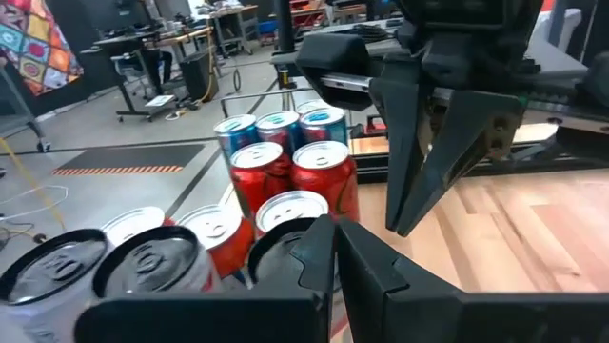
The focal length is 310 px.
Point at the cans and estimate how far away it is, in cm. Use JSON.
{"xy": [284, 167], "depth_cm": 31.4}
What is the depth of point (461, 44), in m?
0.148
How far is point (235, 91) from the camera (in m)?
4.314
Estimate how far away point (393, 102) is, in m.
0.163
